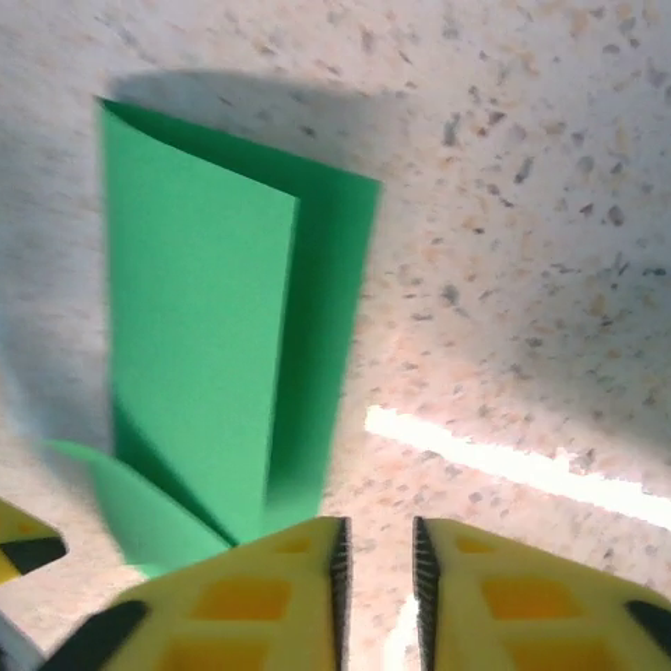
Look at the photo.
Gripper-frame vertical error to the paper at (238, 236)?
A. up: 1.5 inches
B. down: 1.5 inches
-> A.
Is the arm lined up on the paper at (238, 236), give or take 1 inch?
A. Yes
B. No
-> B.
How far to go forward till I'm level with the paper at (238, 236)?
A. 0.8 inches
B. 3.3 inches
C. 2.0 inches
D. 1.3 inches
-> C.
